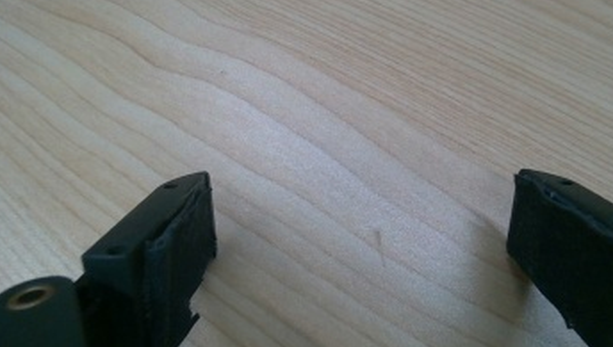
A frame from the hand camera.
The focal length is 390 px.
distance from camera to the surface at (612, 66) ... 12.8 centimetres
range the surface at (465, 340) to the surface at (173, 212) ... 7.2 centimetres
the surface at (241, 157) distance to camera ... 11.7 centimetres
